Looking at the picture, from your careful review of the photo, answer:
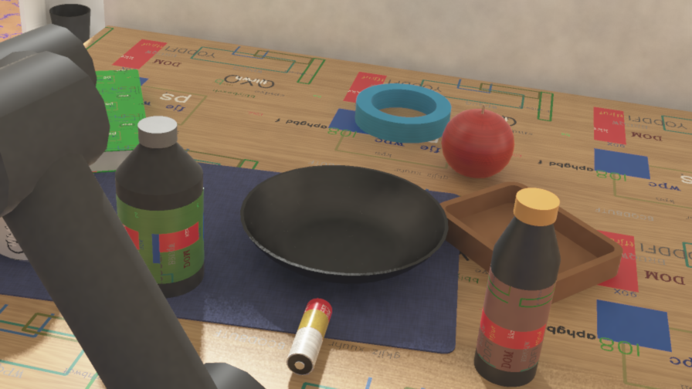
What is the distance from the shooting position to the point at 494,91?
3.894 ft

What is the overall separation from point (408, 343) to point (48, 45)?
1.153 ft

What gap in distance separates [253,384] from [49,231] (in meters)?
0.129

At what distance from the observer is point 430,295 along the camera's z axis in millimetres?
799

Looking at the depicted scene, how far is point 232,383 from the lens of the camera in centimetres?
47.1

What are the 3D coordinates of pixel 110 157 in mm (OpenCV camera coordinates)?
(-235, -37, 938)

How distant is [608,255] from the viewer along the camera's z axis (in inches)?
32.66

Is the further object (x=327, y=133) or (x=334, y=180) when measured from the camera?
(x=327, y=133)

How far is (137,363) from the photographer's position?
0.438 meters

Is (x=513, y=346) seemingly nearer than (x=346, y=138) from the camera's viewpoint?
Yes

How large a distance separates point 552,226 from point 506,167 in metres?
0.359

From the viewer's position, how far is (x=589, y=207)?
0.951 m

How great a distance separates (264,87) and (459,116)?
11.35 inches

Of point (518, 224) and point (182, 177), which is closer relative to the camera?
point (518, 224)

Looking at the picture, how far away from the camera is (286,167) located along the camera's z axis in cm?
97.9

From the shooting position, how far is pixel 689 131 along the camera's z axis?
3.683 feet

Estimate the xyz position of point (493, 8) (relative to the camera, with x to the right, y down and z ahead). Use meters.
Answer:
(0.186, -0.234, 1.181)

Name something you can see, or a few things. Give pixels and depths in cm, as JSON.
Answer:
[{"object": "bottle", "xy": [519, 292], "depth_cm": 66.5}, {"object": "bowl", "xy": [344, 223], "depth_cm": 88.2}, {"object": "battery", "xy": [309, 337], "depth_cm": 70.8}]
